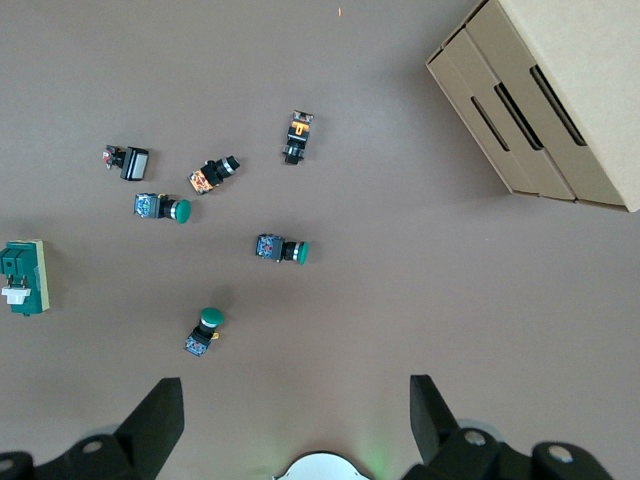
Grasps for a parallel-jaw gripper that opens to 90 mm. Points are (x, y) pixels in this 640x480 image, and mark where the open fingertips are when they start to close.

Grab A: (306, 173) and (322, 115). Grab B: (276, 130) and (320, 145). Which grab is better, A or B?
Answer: B

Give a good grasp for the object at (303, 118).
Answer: [[282, 136], [314, 143]]

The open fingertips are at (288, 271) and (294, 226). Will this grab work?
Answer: Yes

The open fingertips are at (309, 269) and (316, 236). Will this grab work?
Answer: No

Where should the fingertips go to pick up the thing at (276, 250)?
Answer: [[280, 263], [286, 230]]

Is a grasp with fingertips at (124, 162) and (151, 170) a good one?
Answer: Yes

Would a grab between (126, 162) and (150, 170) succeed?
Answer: Yes

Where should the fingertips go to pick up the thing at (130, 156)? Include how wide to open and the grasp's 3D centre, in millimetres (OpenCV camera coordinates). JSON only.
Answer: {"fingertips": [[135, 186], [144, 142]], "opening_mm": 70, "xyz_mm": [-286, -120, 604]}

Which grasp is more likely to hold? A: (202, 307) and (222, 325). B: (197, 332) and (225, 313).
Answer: A

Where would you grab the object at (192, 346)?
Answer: [[187, 324], [224, 336]]

